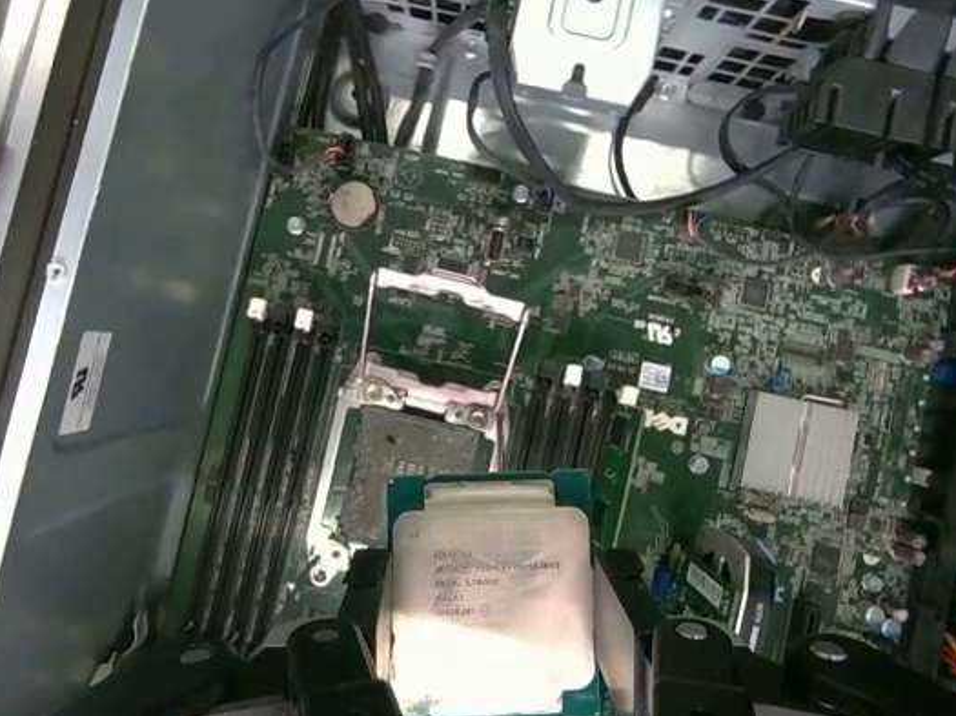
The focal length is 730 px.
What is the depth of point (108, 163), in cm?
17.7
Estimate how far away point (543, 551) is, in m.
0.155
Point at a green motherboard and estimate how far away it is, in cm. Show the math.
Position in the image: (669, 354)
Endpoints: (222, 375), (897, 527)
Apparent size = √((897 − 222)² + (527 − 375)²) = 692 px
Physical size ≈ 29.9 cm
Depth = focal length × physical size ÷ apparent size = 730 × 29.9 ÷ 692 = 31.5 cm
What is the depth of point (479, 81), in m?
0.287
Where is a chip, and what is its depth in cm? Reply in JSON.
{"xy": [754, 297], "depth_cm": 31.5}
